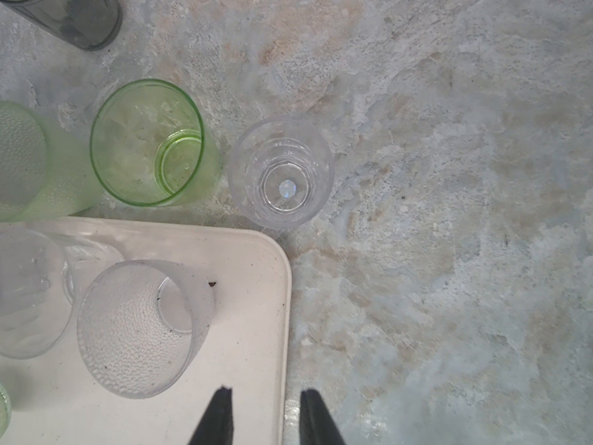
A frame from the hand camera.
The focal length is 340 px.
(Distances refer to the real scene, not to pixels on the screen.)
From pixel (550, 125) to pixel (428, 210) it is 106 millimeters.
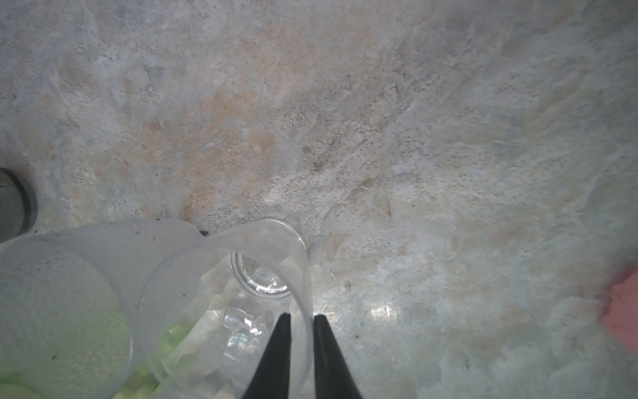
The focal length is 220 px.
From pixel (491, 15) to pixel (272, 155) it is 150 millimeters.
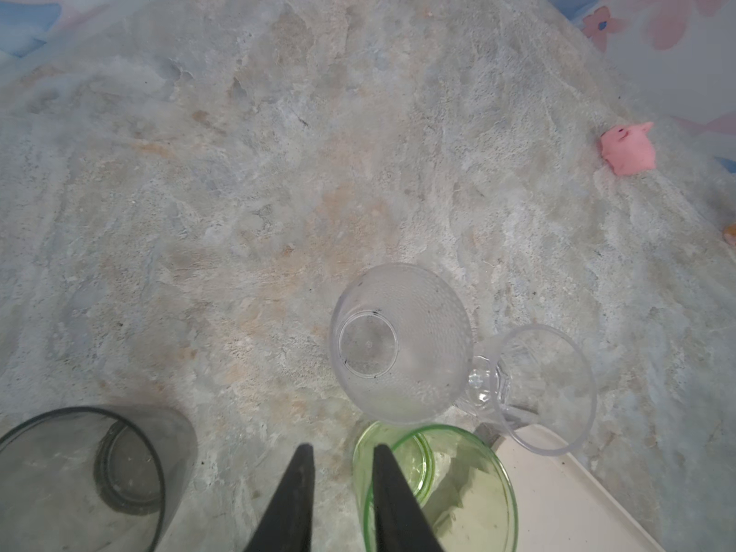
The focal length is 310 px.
From pixel (346, 208) to pixel (628, 153) it is 269 millimeters.
